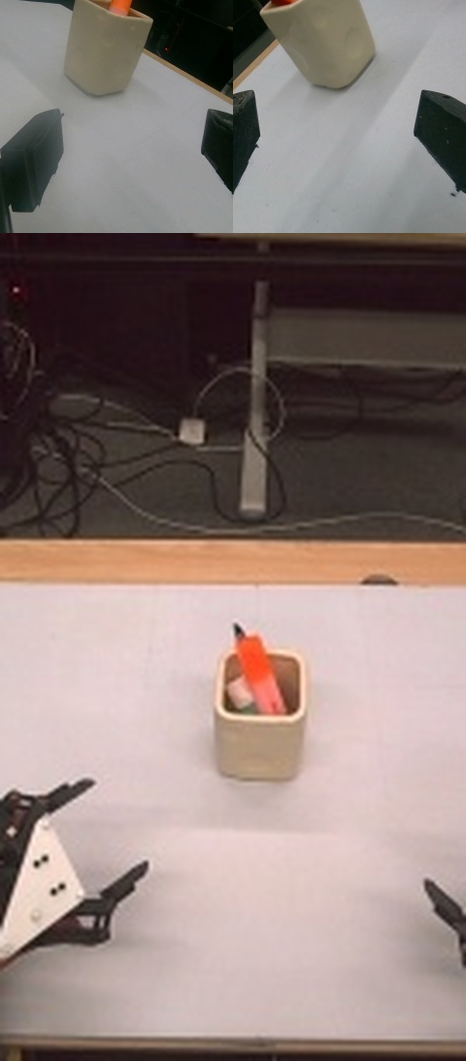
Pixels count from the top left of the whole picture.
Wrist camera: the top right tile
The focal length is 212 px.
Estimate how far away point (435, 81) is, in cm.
19.5
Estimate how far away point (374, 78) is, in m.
0.237
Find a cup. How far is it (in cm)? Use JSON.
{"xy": [324, 41], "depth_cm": 20.1}
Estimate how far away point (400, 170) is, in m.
0.156
